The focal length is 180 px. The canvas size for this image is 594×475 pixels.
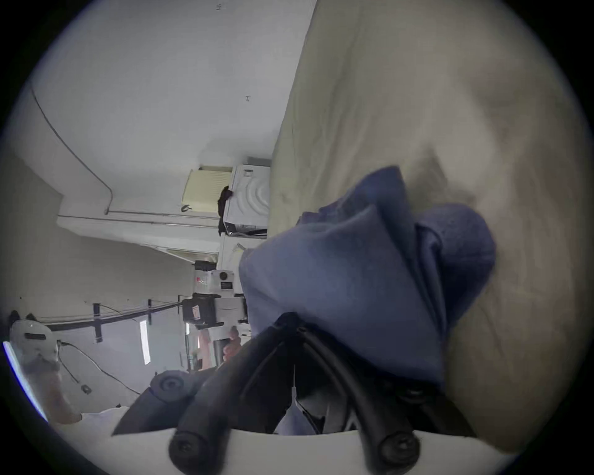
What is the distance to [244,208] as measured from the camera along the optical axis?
4.328ft

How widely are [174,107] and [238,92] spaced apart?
52.7 cm

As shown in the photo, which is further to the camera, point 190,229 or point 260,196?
point 190,229

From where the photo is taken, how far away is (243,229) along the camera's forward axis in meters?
1.347

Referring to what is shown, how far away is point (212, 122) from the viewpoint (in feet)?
3.551

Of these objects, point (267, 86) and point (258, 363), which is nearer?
point (258, 363)

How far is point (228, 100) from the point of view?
907 millimetres

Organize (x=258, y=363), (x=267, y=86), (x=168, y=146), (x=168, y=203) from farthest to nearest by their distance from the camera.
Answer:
(x=168, y=203) > (x=168, y=146) > (x=267, y=86) > (x=258, y=363)

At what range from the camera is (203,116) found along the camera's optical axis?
100.2 cm

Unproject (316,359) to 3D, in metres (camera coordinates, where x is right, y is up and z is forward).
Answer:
(0.009, -0.055, 0.067)

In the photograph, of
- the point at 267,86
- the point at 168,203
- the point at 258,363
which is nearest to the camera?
the point at 258,363

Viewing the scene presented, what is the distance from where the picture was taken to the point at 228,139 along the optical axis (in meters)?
1.284

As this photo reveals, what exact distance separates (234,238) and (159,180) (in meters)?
1.559

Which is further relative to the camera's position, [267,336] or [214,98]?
[214,98]

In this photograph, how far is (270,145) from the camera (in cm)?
139.4

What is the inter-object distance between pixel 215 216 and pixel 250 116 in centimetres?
145.5

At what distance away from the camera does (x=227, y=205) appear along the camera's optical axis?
1297 mm

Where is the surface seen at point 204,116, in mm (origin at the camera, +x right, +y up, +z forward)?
(-705, 922, 1006)

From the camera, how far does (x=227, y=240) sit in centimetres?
123.5

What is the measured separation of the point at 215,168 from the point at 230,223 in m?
0.831

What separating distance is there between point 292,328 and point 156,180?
253.5 cm

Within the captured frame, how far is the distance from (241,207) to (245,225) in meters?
0.147

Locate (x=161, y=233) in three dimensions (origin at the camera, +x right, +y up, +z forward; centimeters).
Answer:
(-188.4, 5.5, 197.1)
